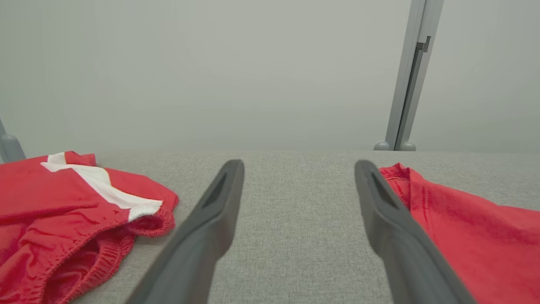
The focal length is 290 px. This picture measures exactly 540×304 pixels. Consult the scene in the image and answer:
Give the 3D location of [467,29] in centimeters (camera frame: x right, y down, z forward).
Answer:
(43.6, -27.1, 57.9)

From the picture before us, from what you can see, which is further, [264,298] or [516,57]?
[516,57]

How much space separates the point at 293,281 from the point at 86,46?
27.71 inches

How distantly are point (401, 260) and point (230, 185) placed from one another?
5.3 cm

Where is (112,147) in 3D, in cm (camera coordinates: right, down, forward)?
(-40.6, -1.2, 80.3)

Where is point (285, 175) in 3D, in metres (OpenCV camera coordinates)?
(0.022, 0.030, 0.374)

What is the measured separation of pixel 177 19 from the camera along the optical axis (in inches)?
24.99

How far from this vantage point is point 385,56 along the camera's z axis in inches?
24.60

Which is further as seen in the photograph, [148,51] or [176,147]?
[176,147]

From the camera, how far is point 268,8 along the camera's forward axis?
0.604m

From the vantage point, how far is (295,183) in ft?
1.169

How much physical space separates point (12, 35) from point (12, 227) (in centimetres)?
63.7

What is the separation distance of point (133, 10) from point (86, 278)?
1.918 ft

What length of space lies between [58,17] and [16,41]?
12.6cm

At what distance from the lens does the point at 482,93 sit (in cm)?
64.1

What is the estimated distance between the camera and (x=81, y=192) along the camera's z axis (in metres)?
0.298

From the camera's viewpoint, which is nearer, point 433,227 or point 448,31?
point 433,227

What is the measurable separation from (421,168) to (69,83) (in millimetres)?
785

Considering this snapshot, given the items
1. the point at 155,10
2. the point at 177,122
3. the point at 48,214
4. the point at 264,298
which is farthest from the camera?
the point at 177,122

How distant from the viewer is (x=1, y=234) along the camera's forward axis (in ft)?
0.822

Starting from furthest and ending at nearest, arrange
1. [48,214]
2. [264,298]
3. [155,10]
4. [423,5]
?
1. [155,10]
2. [423,5]
3. [48,214]
4. [264,298]

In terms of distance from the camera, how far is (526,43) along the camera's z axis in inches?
22.60

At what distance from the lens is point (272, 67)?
66.3 centimetres
